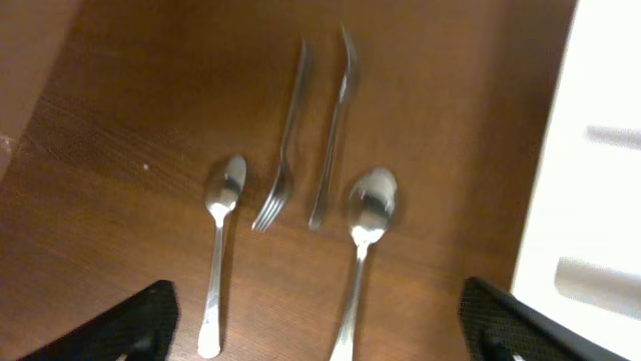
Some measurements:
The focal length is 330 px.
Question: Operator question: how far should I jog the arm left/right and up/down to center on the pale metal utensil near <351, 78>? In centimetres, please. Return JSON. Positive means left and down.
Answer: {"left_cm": -2.9, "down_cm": -2.2}

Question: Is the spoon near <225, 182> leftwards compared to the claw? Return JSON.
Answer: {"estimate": true}

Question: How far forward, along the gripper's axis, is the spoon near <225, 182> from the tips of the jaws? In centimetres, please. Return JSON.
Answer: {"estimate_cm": 21.8}

